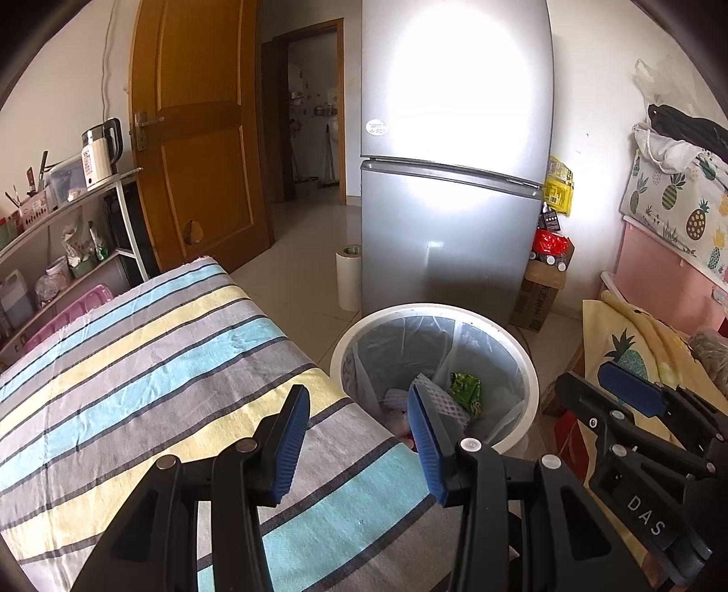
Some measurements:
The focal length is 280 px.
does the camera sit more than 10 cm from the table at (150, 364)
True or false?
true
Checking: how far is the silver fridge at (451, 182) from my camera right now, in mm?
roughly 594 mm
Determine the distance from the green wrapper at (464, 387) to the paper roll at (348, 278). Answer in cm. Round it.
roughly 78 cm
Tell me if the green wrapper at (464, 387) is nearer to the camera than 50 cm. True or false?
true
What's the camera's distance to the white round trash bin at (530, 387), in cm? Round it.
roughly 27 cm
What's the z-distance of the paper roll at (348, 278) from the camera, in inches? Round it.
roughly 43 in
